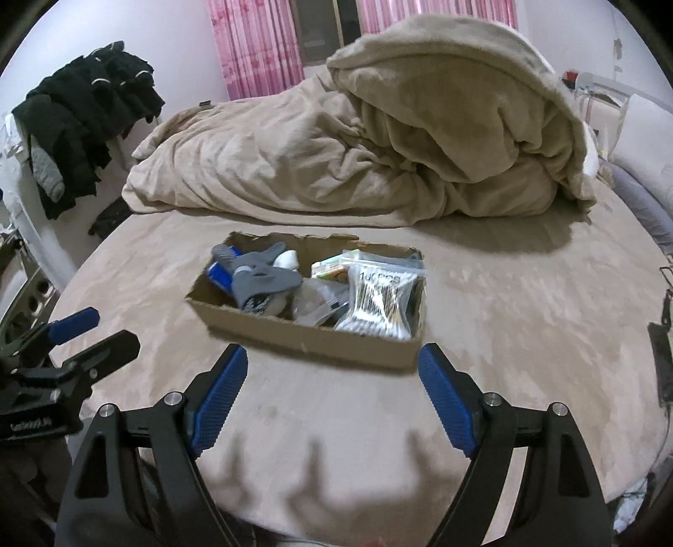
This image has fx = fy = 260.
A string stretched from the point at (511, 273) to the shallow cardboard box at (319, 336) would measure 29.9 cm.
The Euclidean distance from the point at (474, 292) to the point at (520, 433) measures 28.0 cm.
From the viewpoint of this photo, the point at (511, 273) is 32.0 cm away.
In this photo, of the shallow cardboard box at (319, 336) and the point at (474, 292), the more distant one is the point at (474, 292).
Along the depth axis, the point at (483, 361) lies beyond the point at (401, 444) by 4.1 cm.
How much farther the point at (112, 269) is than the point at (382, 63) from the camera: 20.2 cm.
